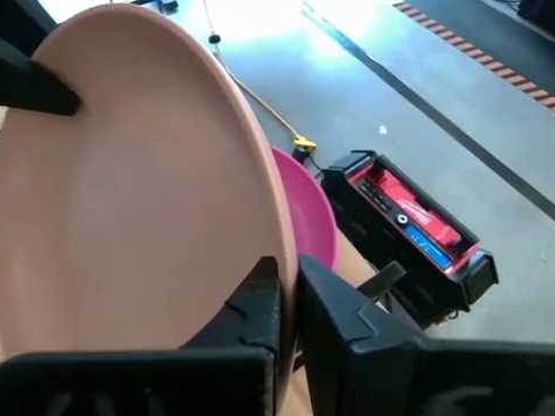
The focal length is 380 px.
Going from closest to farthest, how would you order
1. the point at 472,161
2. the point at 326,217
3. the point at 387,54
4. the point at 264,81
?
the point at 326,217, the point at 472,161, the point at 264,81, the point at 387,54

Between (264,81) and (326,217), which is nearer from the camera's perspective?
(326,217)

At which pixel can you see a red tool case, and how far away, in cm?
(412, 225), 105.2 cm

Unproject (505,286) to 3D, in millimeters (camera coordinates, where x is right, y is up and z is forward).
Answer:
(833, -286, 1428)

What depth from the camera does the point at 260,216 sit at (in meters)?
0.118

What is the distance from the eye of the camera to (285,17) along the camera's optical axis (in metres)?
2.231

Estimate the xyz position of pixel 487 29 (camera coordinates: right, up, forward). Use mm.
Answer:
(1220, 1045, 2269)

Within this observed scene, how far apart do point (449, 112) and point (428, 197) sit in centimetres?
101.7

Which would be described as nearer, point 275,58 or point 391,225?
point 391,225

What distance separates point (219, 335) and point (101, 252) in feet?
0.437

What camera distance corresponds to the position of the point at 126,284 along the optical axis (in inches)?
6.44

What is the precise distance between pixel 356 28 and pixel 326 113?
73.2 centimetres

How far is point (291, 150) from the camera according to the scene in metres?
1.656

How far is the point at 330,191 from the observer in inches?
46.93

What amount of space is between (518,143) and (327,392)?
2088 millimetres

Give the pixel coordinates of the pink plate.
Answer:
[312, 220]

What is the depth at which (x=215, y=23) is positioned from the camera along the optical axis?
215.6 cm

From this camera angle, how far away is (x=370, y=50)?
6.914ft

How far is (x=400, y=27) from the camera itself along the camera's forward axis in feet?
7.316
